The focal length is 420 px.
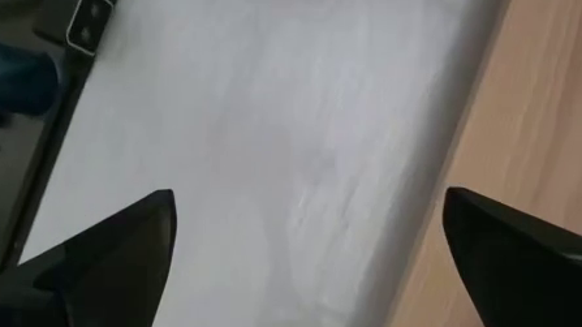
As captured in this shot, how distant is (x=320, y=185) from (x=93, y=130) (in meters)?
0.186

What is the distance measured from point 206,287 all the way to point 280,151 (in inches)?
4.85

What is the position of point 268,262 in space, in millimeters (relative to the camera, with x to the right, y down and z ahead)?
(-18, 78, 338)

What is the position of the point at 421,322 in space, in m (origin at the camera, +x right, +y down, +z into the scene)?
(0.090, 0.110, 0.301)

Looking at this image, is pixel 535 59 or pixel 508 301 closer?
pixel 508 301

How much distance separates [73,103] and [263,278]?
0.205 m

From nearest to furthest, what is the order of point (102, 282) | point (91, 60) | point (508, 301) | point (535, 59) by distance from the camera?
1. point (102, 282)
2. point (508, 301)
3. point (535, 59)
4. point (91, 60)

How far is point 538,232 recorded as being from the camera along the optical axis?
88mm

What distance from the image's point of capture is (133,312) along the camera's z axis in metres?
0.079

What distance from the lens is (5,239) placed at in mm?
328

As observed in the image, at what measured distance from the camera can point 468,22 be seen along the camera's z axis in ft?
1.104

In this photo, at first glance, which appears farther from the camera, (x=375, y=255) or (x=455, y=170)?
(x=375, y=255)

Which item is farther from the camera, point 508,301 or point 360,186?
point 360,186

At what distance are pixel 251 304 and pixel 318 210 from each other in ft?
0.301

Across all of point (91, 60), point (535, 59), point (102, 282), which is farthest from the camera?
point (91, 60)

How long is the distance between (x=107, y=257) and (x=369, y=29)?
305 mm

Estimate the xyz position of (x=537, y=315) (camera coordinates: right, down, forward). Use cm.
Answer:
(4.5, 2.8, 8.1)

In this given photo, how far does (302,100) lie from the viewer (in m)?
0.333

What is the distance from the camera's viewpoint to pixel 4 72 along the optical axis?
0.692 m

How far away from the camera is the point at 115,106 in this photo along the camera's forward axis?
325mm

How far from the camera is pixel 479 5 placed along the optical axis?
33.6 cm

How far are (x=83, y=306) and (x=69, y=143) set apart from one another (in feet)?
0.998

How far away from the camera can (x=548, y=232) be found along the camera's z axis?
0.291 ft
